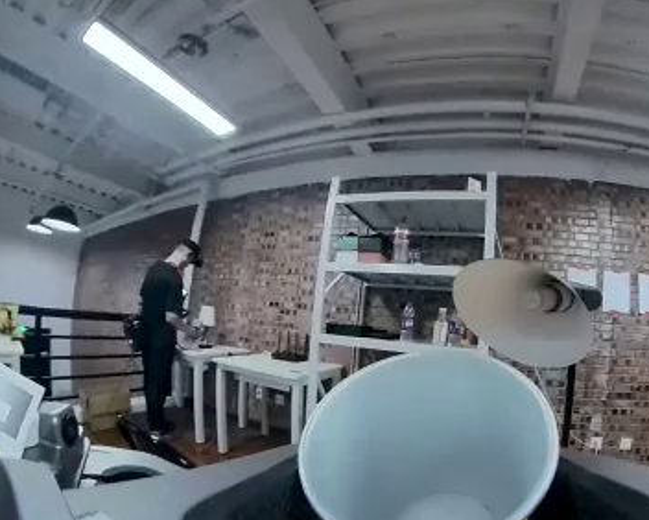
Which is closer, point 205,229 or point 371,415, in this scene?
point 371,415

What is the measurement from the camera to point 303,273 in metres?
2.50

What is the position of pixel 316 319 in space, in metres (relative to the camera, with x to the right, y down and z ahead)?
(-0.055, 0.335, 1.598)

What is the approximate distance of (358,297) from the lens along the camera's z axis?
6.934ft

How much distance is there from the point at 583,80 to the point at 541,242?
1.25 m

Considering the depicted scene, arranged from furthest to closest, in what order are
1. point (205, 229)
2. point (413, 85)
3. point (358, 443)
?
1. point (205, 229)
2. point (413, 85)
3. point (358, 443)

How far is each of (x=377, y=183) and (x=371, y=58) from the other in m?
0.96

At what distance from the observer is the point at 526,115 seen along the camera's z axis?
1.39 m

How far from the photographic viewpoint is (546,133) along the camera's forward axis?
1.46 m

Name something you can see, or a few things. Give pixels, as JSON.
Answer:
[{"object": "white paper cup", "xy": [428, 465]}]

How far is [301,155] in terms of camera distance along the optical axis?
2.81 m

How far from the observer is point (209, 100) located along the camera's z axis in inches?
102.71

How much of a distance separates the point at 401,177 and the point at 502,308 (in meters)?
2.15

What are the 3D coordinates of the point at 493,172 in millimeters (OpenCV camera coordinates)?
(836, -497, 1265)

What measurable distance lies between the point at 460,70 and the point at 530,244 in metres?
1.37

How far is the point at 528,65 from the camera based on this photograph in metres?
1.41

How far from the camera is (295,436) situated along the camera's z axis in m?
1.59

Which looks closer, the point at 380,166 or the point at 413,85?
the point at 413,85
